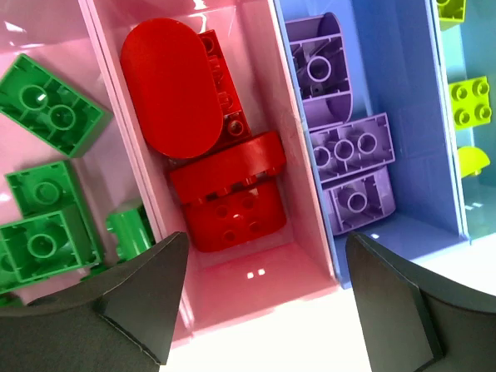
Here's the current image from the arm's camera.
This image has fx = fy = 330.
<question>What's the range from the camera to the purple lego @ (331, 104)? Use cm.</question>
<answer>Approx. 18.4 cm.</answer>
<question>Along the approach axis only, how far from the fingertips to the purple brick @ (355, 146)? Use cm.</question>
<answer>Approx. 7.5 cm.</answer>
<question>How much more must the gripper move forward for its fingers to be level with the green brick @ (37, 100)? Use cm.</question>
<answer>Approx. 6.7 cm.</answer>
<question>Sideways distance, fingertips to the green brick @ (37, 100)? Use cm.</question>
<answer>Left by 11.9 cm.</answer>
